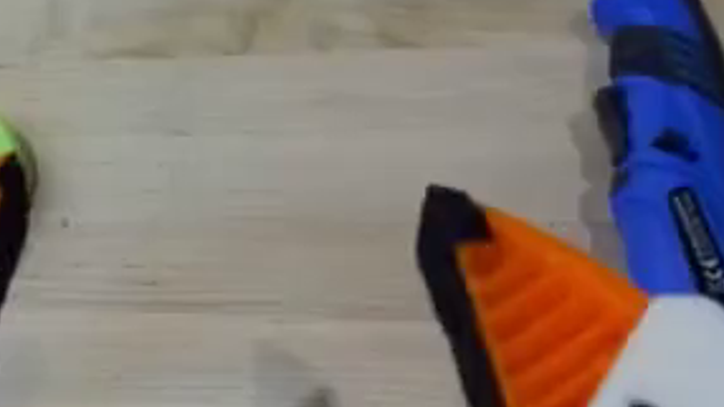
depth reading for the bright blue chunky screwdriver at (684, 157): 0.38 m
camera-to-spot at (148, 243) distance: 0.42 m
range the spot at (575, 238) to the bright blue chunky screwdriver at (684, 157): 0.06 m
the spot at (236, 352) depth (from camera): 0.40 m
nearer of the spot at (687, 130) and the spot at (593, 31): The spot at (687, 130)
